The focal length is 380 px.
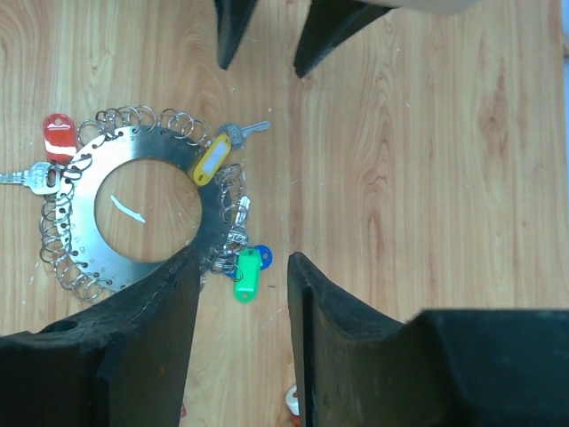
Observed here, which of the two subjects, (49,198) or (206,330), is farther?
(206,330)

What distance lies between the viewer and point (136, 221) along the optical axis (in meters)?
0.306

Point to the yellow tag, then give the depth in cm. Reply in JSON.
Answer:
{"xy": [210, 159], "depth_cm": 31.7}

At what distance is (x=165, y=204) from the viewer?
0.317m

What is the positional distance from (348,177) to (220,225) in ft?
0.481

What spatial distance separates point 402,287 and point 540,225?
0.833 feet

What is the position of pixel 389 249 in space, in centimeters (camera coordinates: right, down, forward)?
(11.3, 3.9, 42.1)

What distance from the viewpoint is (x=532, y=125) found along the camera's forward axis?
1.778 feet

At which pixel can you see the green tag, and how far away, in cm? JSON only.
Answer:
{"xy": [247, 275], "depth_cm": 33.9}

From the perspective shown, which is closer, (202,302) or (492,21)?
(202,302)

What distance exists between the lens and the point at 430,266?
0.446 meters

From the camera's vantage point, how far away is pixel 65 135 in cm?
28.3

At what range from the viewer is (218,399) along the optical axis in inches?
12.92

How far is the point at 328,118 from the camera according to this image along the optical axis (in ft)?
1.294

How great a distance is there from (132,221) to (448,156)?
1.201 feet

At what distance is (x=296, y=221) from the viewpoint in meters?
0.372

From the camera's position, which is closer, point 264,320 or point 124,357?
point 124,357

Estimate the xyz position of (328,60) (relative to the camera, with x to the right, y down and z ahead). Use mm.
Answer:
(45, -159, 398)

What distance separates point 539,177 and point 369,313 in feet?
1.858
